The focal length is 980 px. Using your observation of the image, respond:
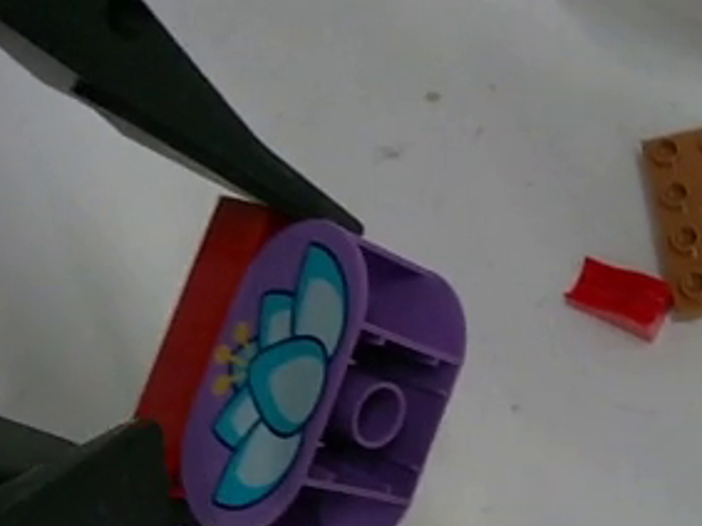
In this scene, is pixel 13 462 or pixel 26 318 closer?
pixel 13 462

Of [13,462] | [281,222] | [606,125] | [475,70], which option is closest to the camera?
[13,462]

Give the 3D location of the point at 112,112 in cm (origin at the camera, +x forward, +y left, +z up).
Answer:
(17.5, 4.0, 2.6)

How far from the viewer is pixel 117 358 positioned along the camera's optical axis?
0.38 metres

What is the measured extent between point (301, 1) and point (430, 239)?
0.407 feet

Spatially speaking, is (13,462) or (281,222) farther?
(281,222)

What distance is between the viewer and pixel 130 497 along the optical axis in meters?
0.14

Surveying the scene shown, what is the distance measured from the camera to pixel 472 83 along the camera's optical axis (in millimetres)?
368

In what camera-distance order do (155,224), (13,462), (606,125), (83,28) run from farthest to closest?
(155,224)
(606,125)
(13,462)
(83,28)

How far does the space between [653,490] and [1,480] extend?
19.5 centimetres

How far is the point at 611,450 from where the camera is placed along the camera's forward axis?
0.992ft

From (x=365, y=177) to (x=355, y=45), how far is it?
58 millimetres

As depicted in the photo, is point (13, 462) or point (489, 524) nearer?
point (13, 462)

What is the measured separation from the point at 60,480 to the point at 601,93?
274 millimetres

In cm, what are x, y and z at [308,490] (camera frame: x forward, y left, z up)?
(19.7, 0.8, -4.5)

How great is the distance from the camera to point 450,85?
0.37 m

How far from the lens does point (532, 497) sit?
30.6 cm

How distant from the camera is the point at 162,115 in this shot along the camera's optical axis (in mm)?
178

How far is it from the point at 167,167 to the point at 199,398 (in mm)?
215

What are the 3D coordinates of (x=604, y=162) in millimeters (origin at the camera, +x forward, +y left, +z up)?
(338, -89, 35)

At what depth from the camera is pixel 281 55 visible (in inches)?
15.88

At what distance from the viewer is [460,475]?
1.041 ft

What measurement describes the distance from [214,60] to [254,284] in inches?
9.14
